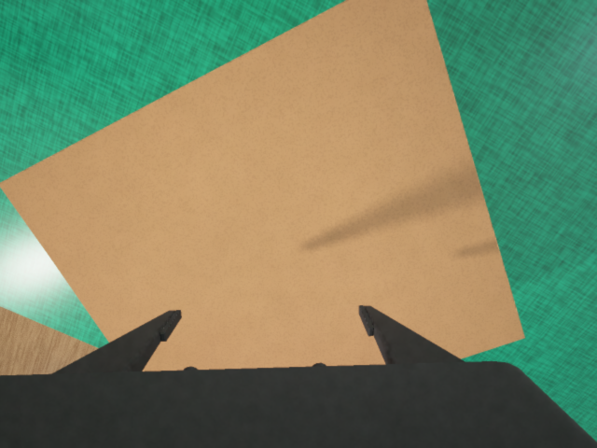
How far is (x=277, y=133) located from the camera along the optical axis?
14.4 centimetres

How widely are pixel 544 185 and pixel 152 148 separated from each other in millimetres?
289

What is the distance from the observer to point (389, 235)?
15.6 cm

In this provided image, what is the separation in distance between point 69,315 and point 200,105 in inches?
10.66

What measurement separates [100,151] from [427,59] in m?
0.167

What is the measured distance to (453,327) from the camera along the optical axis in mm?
169

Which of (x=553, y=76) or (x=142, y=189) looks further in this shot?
(x=553, y=76)

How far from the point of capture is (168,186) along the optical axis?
153 mm

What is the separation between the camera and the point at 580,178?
0.233 m

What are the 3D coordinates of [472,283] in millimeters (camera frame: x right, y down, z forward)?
(97, 33, 161)

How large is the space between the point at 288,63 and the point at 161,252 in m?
0.119

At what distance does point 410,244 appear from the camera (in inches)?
6.16

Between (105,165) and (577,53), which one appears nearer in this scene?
(105,165)

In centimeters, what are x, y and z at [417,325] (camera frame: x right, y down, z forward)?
(7.0, 5.9, 16.9)

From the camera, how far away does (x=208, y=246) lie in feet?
0.528

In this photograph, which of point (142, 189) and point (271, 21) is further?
point (271, 21)

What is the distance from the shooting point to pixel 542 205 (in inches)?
9.45
